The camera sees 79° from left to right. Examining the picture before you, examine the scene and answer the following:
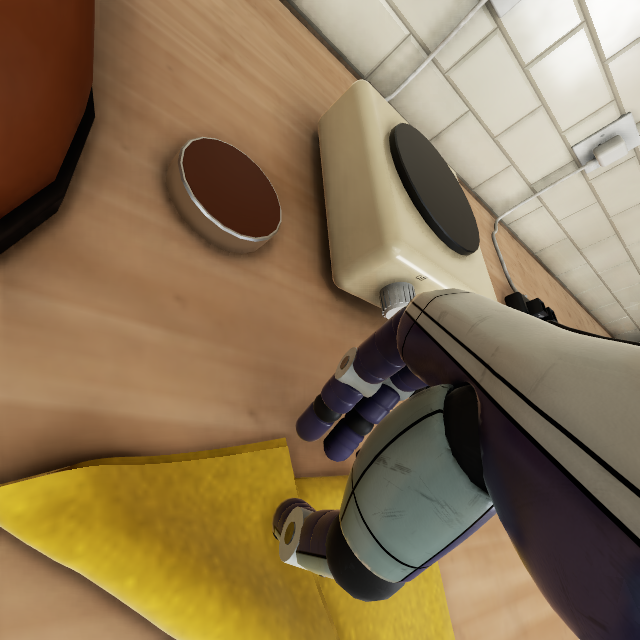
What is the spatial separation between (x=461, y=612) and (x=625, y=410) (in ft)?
0.86

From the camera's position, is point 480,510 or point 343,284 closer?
point 480,510

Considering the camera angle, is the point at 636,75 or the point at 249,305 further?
the point at 636,75

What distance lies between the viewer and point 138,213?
191mm

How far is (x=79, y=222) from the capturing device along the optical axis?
0.17 metres

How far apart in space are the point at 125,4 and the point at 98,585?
31.4 cm

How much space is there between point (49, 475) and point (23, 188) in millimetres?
97

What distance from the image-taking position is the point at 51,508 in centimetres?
11.6

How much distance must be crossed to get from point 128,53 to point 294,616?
0.999 feet

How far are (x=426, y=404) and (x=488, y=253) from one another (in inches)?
24.23

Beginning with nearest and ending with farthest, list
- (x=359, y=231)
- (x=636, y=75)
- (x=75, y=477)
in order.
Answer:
1. (x=75, y=477)
2. (x=359, y=231)
3. (x=636, y=75)

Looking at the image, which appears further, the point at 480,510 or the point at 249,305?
the point at 249,305

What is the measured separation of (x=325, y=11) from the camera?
44.8 centimetres

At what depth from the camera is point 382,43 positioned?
1.582 ft

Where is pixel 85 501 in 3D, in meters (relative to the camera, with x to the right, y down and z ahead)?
(-0.074, 0.057, 0.122)

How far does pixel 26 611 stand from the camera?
0.369 ft

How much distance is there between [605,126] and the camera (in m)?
0.61

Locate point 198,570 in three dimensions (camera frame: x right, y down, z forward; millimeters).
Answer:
(-42, 86, 132)

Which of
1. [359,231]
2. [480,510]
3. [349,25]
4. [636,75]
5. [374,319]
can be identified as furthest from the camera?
[636,75]

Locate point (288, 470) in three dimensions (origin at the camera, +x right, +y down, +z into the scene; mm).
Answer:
(-15, 74, 189)

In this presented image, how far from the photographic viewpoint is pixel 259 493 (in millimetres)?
174

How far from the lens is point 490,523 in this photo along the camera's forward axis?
0.31 metres

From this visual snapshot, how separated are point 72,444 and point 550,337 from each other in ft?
0.49
